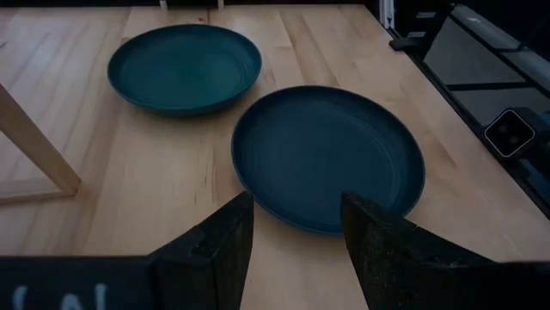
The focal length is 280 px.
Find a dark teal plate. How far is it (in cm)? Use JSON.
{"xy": [184, 69], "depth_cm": 39.5}
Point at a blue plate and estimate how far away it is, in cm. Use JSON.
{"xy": [321, 145], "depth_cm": 31.8}
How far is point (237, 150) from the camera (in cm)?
28.6
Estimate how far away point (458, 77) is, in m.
2.090
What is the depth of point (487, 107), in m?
1.886
